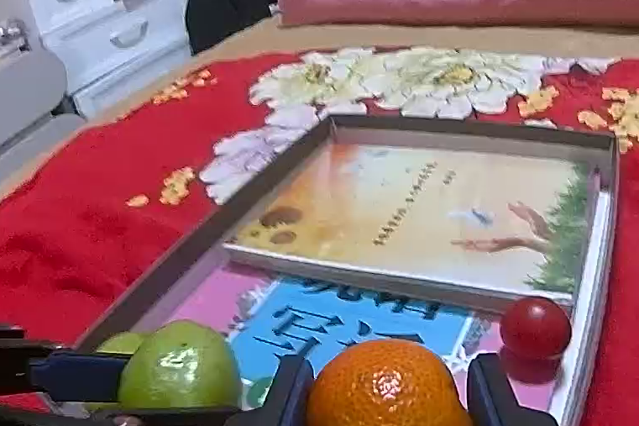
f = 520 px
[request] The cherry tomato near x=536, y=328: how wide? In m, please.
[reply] about 0.031 m
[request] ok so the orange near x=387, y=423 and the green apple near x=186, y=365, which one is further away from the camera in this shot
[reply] the green apple
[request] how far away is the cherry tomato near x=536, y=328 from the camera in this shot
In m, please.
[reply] about 0.209 m
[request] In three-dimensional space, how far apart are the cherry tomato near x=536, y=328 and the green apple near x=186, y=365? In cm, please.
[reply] about 13.8 cm
